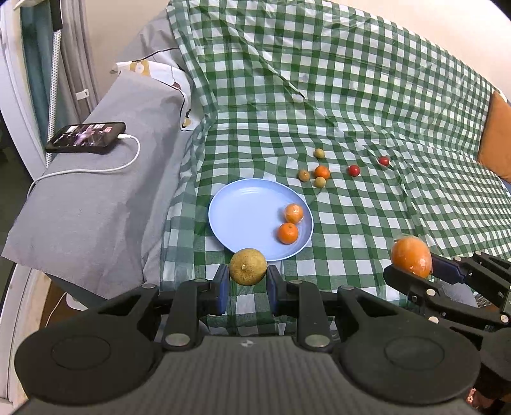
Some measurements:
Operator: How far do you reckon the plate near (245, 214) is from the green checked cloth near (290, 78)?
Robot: 19.4 inches.
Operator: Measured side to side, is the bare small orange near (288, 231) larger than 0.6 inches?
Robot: Yes.
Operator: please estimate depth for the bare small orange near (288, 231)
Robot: 16.6 inches.
